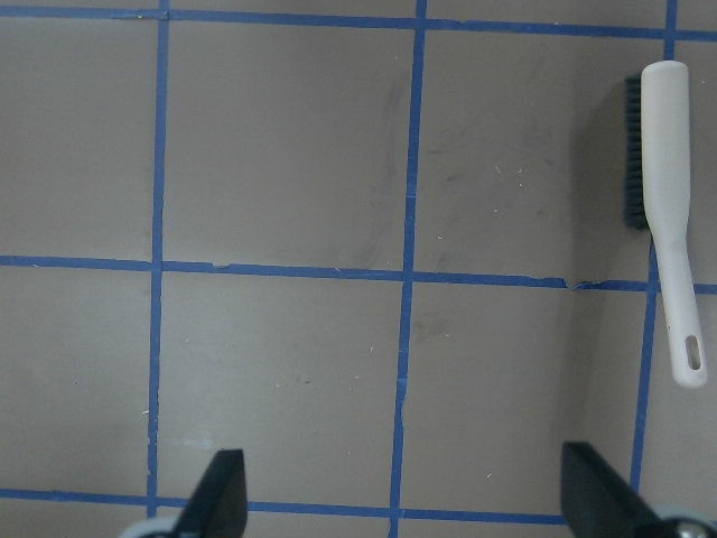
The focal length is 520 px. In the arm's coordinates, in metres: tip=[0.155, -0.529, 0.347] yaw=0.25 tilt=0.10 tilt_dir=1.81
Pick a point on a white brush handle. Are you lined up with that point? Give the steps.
White brush handle: at (666, 89)
Going straight down, the gripper lands at: (376, 329)
Gap right in the picture ≈ 0.250 m
Gap up in the picture ≈ 0.208 m
Picture right, in the arm's axes = (cos(yaw), sin(yaw)) = (cos(0.25), sin(0.25)) = (0.969, 0.247)
Picture up, in the arm's axes = (-sin(yaw), cos(yaw)) = (-0.247, 0.969)
Move = gap right × picture right + gap up × picture up = 0.250 × (0.969, 0.247) + 0.208 × (-0.247, 0.969) = (0.191, 0.263) m
Target = tip + move = (0.155, -0.529) + (0.191, 0.263) = (0.346, -0.266) m
Distance to move = √(0.191² + 0.263²) = 0.325 m
Lined up (within 0.02 m)? 0.325 ≥ 0.02, so no
